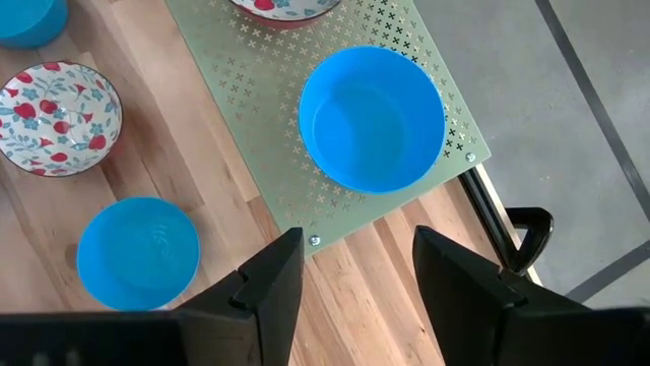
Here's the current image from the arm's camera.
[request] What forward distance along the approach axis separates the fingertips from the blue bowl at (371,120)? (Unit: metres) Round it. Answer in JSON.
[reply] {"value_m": 0.21}
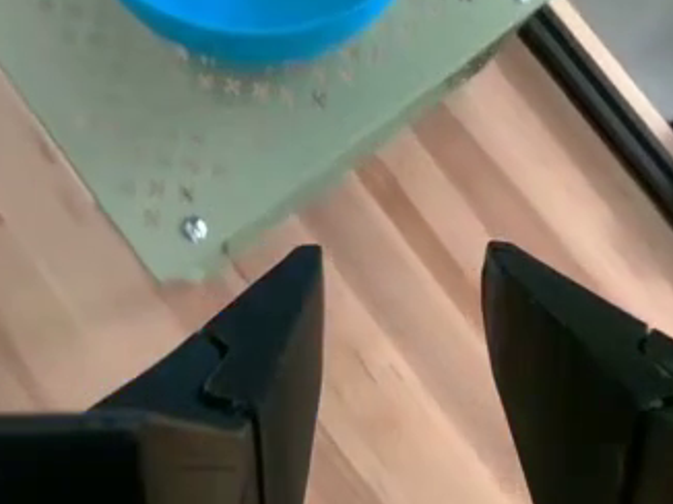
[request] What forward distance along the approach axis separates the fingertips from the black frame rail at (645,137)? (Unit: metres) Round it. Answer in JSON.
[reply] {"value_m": 0.30}
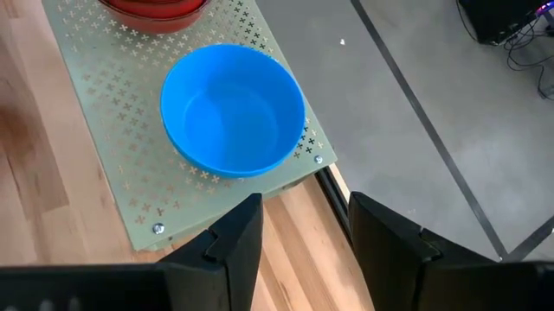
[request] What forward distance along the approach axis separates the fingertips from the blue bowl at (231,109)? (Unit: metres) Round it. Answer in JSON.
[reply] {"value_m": 0.18}
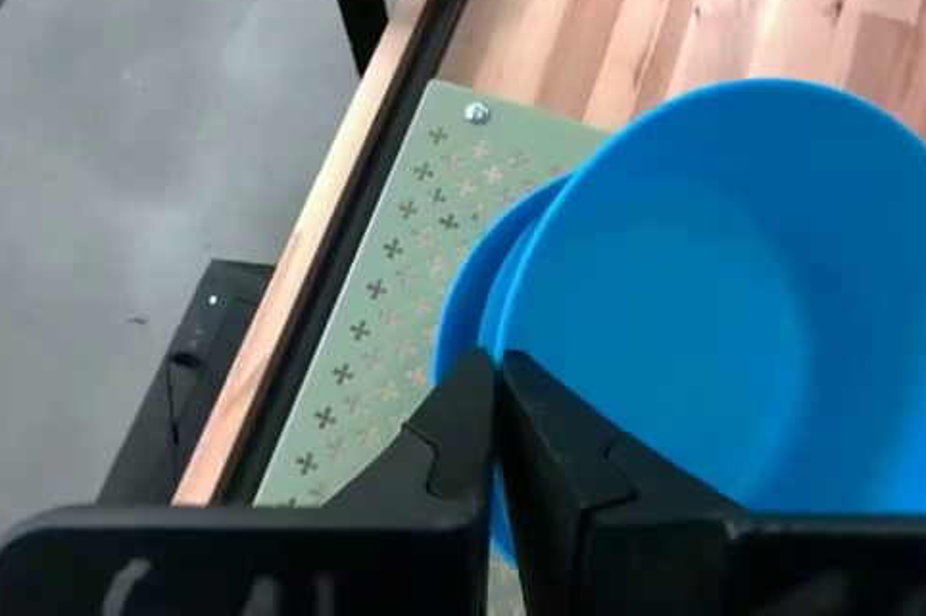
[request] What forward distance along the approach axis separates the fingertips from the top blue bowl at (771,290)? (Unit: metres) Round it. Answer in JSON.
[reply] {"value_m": 0.05}
